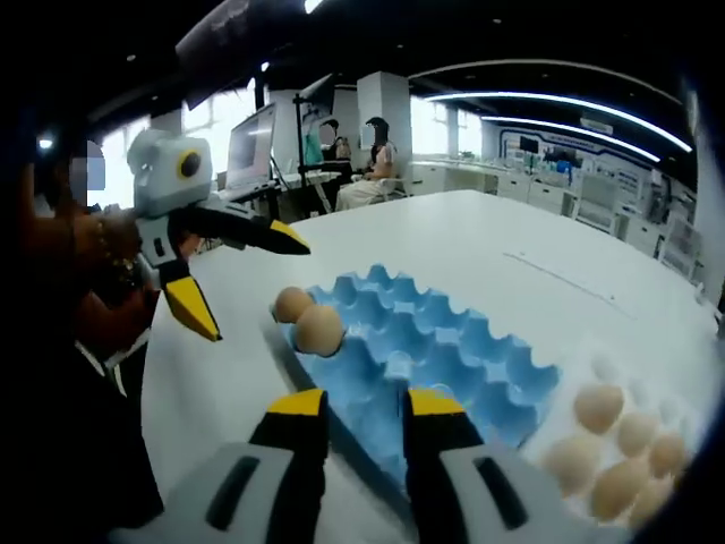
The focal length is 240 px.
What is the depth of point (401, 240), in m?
0.46
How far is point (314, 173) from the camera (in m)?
2.05
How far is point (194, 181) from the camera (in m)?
0.15
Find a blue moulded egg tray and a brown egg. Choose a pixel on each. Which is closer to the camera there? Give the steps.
Blue moulded egg tray: at (406, 340), depth ≈ 19.3 cm
Brown egg: at (318, 331), depth ≈ 17.1 cm
Compare the depths: 17.1 < 19.3
Closer: brown egg
